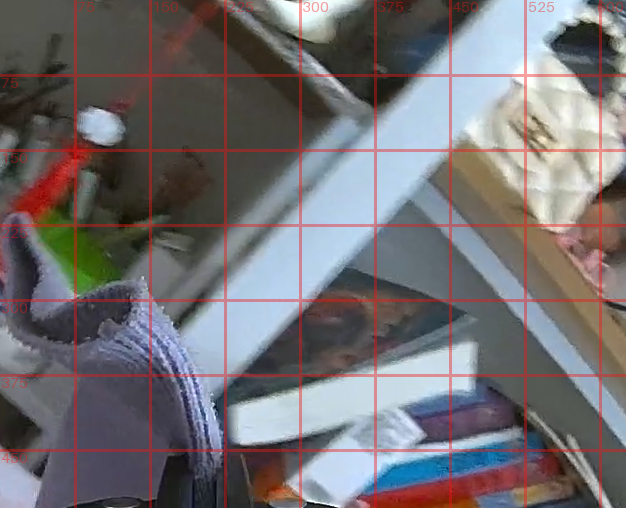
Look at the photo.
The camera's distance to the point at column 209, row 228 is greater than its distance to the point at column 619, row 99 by 15.9cm.
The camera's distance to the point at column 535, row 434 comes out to 52.6cm.
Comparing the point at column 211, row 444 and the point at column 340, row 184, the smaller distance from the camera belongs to the point at column 211, row 444.
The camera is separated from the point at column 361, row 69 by 46.0cm.
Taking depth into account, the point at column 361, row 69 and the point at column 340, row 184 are 11.5cm apart.
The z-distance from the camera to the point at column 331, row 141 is 45.0cm.
